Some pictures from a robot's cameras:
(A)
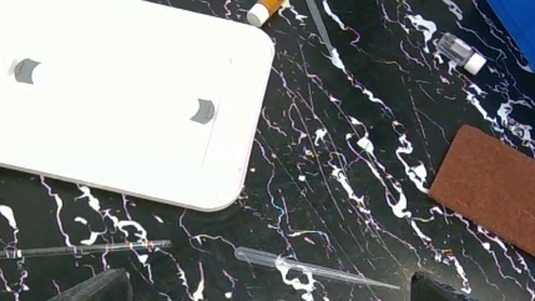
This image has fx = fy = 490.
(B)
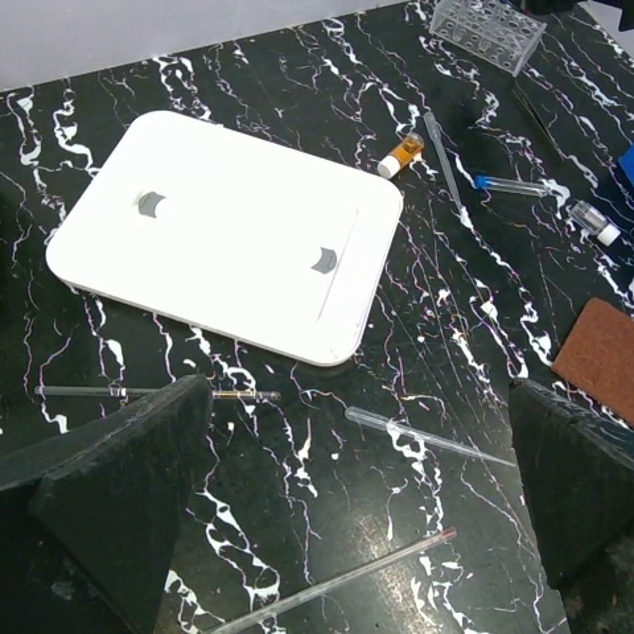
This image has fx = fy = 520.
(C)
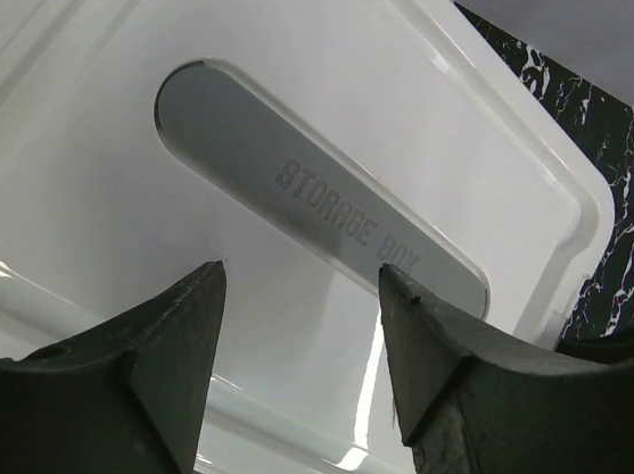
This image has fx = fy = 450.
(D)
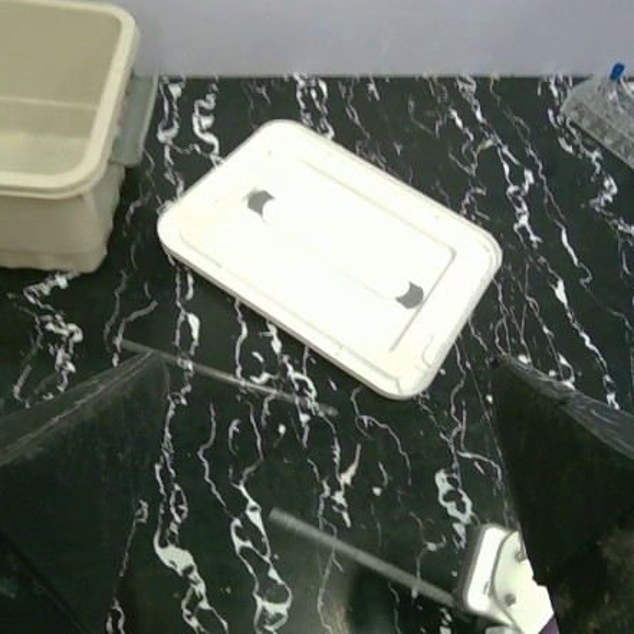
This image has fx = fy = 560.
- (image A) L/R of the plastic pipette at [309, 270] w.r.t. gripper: Right
